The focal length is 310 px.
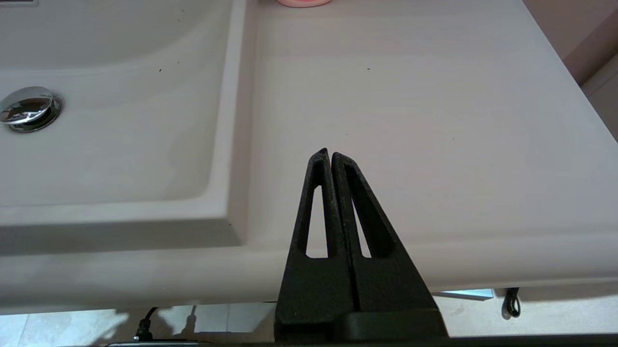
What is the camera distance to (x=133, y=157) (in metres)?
0.338

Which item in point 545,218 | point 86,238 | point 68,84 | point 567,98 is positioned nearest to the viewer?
point 86,238

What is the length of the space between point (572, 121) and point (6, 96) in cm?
68.0

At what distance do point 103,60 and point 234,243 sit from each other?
0.355 metres

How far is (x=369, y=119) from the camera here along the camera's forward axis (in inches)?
12.45

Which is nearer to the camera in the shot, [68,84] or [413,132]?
[413,132]

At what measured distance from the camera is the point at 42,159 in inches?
13.88

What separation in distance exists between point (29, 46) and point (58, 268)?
35.1cm

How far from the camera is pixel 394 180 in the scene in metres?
0.282

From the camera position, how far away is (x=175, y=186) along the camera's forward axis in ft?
1.004

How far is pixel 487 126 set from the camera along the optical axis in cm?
31.1

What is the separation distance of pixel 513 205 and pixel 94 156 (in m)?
0.431

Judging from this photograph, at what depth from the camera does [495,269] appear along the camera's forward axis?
0.240 m

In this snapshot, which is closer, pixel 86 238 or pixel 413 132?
pixel 86 238

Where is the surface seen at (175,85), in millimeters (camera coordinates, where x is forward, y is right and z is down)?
(387, -170, -114)

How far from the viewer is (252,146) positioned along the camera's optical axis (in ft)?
0.991

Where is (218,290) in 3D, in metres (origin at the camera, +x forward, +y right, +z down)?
(0.236, -0.070, 0.088)
